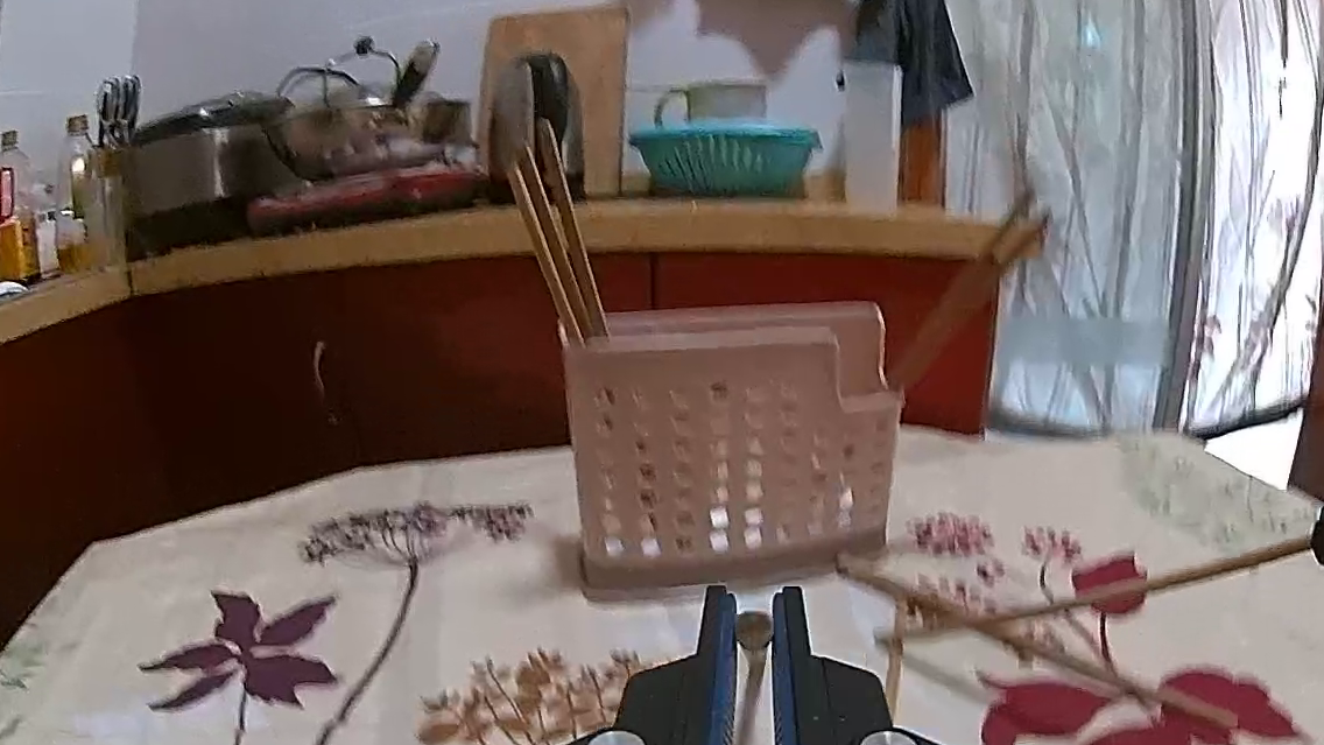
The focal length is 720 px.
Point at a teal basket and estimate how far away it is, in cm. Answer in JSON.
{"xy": [694, 156], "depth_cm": 95.3}
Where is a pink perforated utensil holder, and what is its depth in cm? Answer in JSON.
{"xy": [739, 435], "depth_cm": 36.2}
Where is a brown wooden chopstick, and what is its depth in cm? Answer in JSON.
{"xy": [1101, 677], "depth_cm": 30.9}
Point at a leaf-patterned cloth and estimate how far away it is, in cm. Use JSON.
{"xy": [402, 625], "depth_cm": 34.3}
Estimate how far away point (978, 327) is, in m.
0.75
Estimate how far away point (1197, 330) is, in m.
1.46
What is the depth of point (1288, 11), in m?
1.28
